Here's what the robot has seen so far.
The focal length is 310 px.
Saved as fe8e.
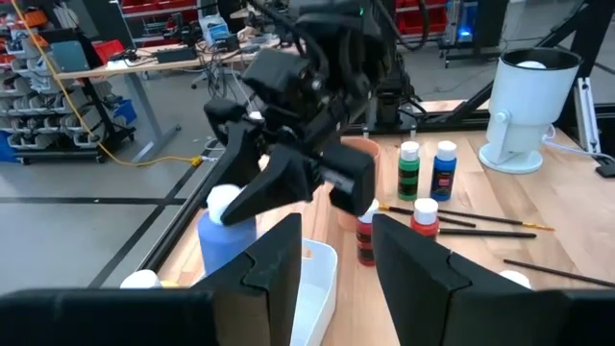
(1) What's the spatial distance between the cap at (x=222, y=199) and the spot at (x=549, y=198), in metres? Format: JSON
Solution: {"result_m": 0.519}
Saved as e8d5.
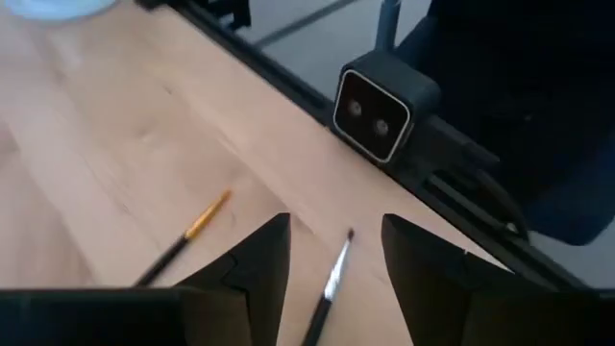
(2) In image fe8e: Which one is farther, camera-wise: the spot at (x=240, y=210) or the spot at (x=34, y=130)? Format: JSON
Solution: {"result": "spot at (x=34, y=130)"}
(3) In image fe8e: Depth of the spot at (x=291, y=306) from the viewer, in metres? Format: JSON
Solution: {"result_m": 0.086}
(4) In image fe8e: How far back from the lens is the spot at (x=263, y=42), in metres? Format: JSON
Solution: {"result_m": 2.121}
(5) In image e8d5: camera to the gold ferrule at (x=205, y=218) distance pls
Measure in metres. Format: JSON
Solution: {"result_m": 0.167}
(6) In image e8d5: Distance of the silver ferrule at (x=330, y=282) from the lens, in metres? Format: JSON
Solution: {"result_m": 0.152}
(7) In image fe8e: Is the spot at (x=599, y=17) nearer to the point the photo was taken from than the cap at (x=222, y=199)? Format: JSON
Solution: {"result": false}
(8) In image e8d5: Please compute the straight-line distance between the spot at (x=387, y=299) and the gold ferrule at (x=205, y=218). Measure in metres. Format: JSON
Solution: {"result_m": 0.102}
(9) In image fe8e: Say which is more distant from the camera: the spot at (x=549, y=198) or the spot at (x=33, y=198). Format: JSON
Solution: {"result": "spot at (x=33, y=198)"}
